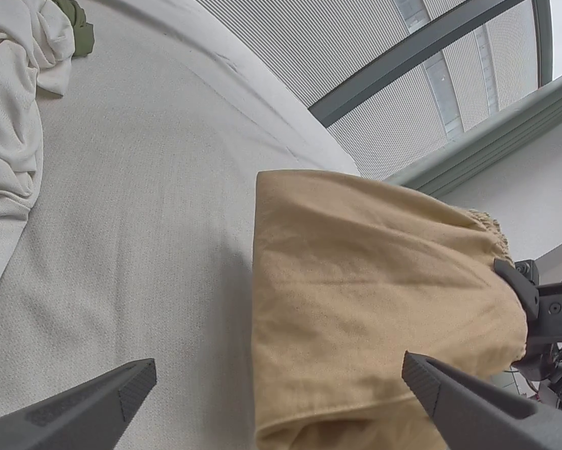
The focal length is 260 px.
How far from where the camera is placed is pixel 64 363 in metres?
0.116

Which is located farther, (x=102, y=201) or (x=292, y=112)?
(x=292, y=112)

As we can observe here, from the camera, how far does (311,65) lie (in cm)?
121.2

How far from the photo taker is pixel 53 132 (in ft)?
0.559

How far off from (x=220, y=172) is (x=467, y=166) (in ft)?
6.375

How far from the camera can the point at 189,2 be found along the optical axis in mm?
661

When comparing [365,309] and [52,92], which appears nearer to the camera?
[365,309]

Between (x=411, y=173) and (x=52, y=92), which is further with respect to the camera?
(x=411, y=173)

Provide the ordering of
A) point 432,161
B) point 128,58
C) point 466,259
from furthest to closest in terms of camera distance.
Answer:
point 432,161 > point 128,58 > point 466,259

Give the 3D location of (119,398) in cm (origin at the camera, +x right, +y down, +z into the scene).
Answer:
(-4.9, 5.3, 6.3)

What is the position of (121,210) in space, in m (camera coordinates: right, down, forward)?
(-0.134, -0.012, 0.200)

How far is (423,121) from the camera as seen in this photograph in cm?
144.8

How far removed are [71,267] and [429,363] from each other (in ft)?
0.684

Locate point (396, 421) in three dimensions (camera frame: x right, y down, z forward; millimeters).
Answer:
(53, 89, 96)

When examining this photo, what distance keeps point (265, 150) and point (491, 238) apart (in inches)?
16.10

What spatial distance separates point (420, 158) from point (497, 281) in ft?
5.940

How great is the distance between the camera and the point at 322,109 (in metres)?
1.367

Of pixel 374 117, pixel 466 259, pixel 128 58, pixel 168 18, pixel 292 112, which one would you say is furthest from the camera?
pixel 374 117

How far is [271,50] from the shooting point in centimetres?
110.0

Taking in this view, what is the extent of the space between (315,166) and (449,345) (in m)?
0.674

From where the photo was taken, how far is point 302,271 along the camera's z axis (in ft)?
0.536

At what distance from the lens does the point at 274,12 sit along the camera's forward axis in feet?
3.160

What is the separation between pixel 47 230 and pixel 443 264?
0.266 m
